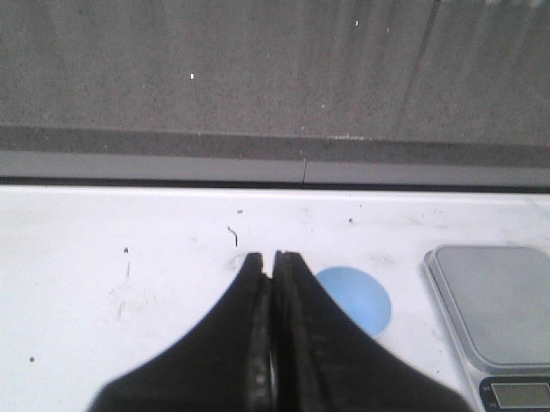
<question>Give me the range from the camera to the spot at pixel (484, 154). (in millimetres)</question>
<answer>From the viewpoint of this photo, the spot at pixel (484, 154) is 568 mm away.</answer>
<question>Which is farther out, the spot at pixel (487, 359) or the spot at pixel (296, 199)?</question>
<answer>Depth comparison of the spot at pixel (487, 359) and the spot at pixel (296, 199): the farther is the spot at pixel (296, 199).</answer>
<question>What's the camera depth reading for the spot at pixel (491, 138) in millimetres?</question>
<answer>From where the picture was taken, the spot at pixel (491, 138) is about 560 mm away.</answer>
<question>How far away does the spot at pixel (414, 293) sit from the point where this was shot in millimetres?</question>
<answer>In this image, the depth of the spot at pixel (414, 293) is roughly 475 mm.</answer>
<question>camera to the spot at pixel (322, 61) distance pls
(in millimetres)</question>
<answer>In camera coordinates, the spot at pixel (322, 61) has a depth of 686 mm.</answer>
<question>Would the spot at pixel (108, 74) be more than 280 mm from the camera in this shot?</question>
<answer>Yes.</answer>
